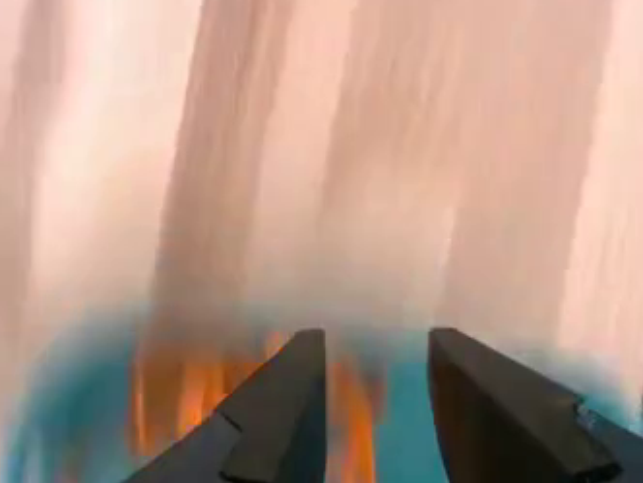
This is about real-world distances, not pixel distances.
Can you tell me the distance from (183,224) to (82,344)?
46mm

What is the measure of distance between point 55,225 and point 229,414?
0.420 feet

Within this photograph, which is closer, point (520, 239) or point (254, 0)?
point (254, 0)

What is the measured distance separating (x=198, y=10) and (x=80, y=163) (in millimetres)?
57

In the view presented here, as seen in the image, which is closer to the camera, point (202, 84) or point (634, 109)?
point (202, 84)

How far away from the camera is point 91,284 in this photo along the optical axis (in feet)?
0.598

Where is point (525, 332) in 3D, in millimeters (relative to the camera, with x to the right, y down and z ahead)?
(72, 32, 221)

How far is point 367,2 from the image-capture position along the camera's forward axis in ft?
0.652

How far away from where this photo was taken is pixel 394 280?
8.15 inches

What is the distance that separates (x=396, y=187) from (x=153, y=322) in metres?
0.087

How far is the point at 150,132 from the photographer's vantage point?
0.184 meters

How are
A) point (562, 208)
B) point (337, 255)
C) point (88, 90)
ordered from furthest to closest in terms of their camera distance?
point (562, 208) → point (337, 255) → point (88, 90)

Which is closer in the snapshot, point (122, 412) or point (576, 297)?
point (122, 412)

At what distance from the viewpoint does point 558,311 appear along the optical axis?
0.224 metres

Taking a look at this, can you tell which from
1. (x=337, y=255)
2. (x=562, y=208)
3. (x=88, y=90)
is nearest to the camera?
(x=88, y=90)

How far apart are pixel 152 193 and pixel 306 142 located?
50 mm

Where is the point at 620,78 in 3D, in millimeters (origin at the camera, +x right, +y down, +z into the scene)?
(107, -58, 225)

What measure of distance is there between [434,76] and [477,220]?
0.163 ft

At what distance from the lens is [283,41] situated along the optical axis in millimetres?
193

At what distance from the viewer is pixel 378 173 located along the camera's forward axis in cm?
20.3

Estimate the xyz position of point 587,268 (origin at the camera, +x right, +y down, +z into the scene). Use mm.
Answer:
(96, 10, 226)

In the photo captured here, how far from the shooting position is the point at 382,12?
200 millimetres

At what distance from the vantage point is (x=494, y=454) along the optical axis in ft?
0.242
